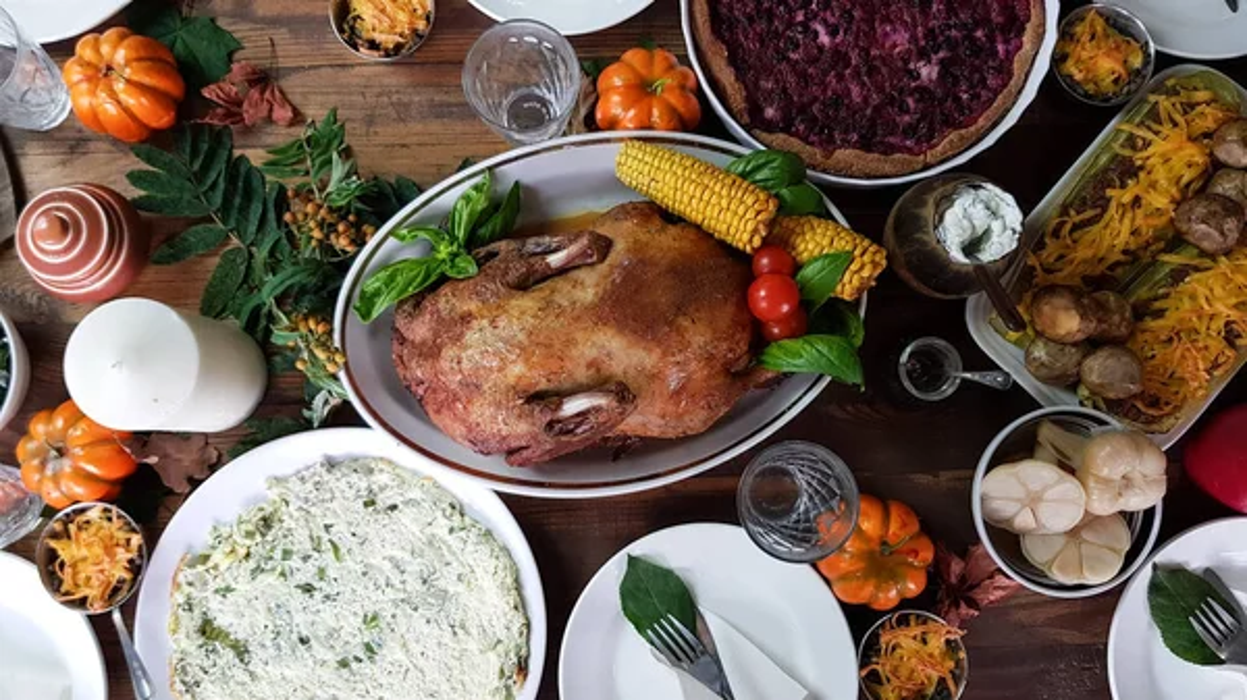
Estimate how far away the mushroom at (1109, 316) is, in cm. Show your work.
Endpoints: (1111, 291), (1111, 342)
True size ≈ 3.5 cm
Size in the image = 342 - 291 = 51 px
Focal length ≈ 890 px
Depth = focal length · true size / size in the image = 890 · 3.5 / 51 = 61.1 cm
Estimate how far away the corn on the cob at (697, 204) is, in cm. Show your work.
Endpoints: (619, 149), (770, 228)
True size ≈ 11.2 cm
Size in the image = √((770 - 619)² + (228 - 149)²) = 170 px
Depth = focal length · true size / size in the image = 890 · 11.2 / 170 = 58.6 cm
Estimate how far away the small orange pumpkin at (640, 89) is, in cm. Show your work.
Endpoints: (595, 89), (698, 89)
True size ≈ 7.4 cm
Size in the image = 698 - 595 = 103 px
Depth = focal length · true size / size in the image = 890 · 7.4 / 103 = 63.9 cm
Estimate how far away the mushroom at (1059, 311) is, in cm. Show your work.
Endpoints: (1030, 318), (1095, 318)
True size ≈ 4.4 cm
Size in the image = 1095 - 1030 = 65 px
Depth = focal length · true size / size in the image = 890 · 4.4 / 65 = 60.2 cm
